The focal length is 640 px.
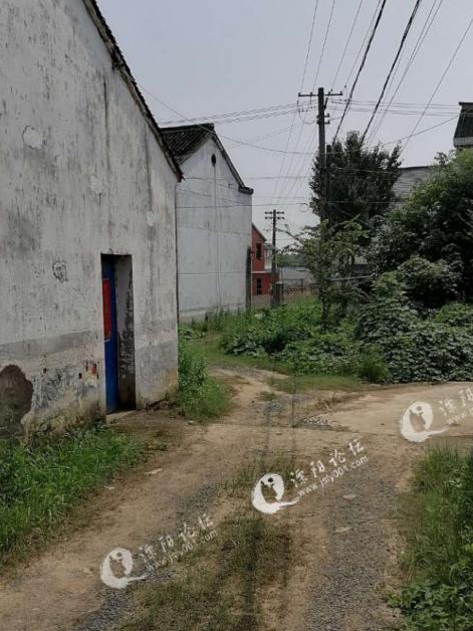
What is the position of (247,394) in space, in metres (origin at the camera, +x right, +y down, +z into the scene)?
(0.20, 1.39, 11.21)

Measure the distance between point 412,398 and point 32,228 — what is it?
6.96 m

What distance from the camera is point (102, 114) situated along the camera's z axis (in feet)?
27.0

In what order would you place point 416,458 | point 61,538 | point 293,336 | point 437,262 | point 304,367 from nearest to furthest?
point 61,538, point 416,458, point 304,367, point 293,336, point 437,262

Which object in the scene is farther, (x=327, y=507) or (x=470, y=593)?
(x=327, y=507)

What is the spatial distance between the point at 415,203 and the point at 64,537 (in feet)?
67.6

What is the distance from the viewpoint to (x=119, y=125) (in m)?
8.61

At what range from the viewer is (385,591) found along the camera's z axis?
3.98 m

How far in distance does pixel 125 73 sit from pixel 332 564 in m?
6.80

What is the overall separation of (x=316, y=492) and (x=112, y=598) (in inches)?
98.6

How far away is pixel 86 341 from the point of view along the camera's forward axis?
7841 millimetres

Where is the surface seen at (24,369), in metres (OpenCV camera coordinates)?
(-2.19, 0.56, 6.69)

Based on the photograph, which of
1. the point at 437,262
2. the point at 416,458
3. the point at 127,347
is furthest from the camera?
the point at 437,262

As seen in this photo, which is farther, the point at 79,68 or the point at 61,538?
the point at 79,68

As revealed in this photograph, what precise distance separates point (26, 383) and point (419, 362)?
8993 millimetres

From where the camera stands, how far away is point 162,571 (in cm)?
440

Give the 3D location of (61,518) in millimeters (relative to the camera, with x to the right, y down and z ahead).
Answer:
(-1434, 1671, 5233)

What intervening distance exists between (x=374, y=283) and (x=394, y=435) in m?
11.7

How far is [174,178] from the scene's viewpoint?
1024cm

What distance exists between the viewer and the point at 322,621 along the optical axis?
3.68 m

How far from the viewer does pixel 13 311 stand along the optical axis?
6491mm

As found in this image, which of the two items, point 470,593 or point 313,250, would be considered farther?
point 313,250

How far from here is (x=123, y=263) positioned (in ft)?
29.5
